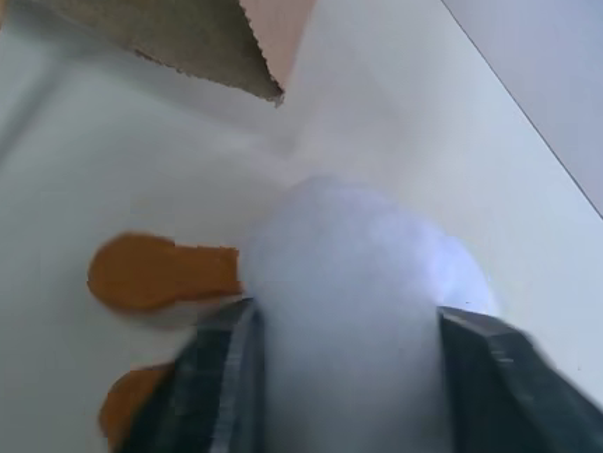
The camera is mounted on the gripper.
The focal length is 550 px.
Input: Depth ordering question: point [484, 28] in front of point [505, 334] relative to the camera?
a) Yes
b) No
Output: b
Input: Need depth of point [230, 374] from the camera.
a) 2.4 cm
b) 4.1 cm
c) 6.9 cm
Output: c
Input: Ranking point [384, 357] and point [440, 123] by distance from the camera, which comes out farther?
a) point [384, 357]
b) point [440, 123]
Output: b
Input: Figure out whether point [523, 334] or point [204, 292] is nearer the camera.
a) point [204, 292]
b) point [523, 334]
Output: b
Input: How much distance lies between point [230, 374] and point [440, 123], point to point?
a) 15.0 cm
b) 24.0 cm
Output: a
